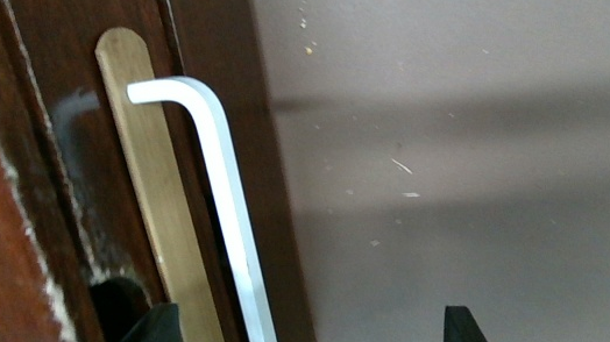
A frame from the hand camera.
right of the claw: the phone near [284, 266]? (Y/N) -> I can't see the phone here.
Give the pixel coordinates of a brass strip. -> [156, 219]
